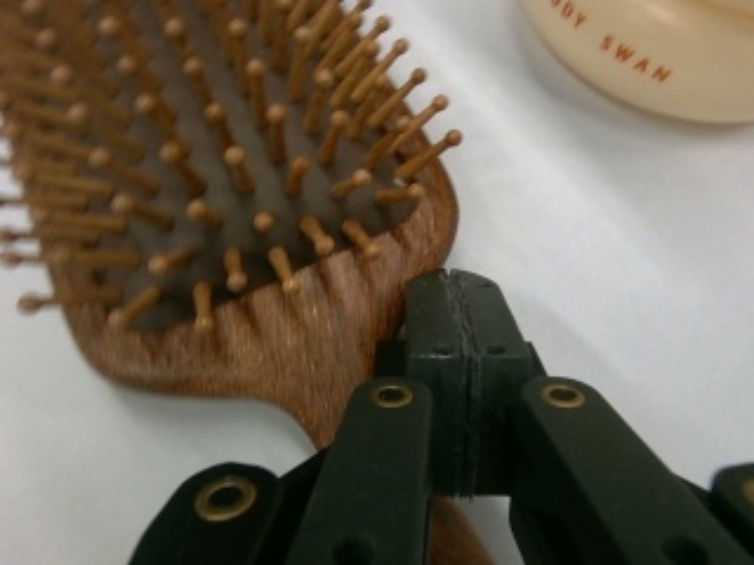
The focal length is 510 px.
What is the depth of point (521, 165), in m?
0.13
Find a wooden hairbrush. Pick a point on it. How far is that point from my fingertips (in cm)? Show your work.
Where the fingertips would meet: pixel (444, 312), depth: about 11.2 cm
Wooden hairbrush: pixel (220, 158), depth: about 9.7 cm
Ahead = object depth - fingertip depth = 9.7 - 11.2 = -1.5 cm
Right of the fingertips: about -4.4 cm
Down from the fingertips: about -3.0 cm
Distance = sqrt(ahead^2 + right^2 + down^2) = sqrt((-1.5)^2 + (-4.4)^2 + (-3.0)^2) = 5.5 cm
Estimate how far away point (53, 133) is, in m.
0.09
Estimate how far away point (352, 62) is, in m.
0.10
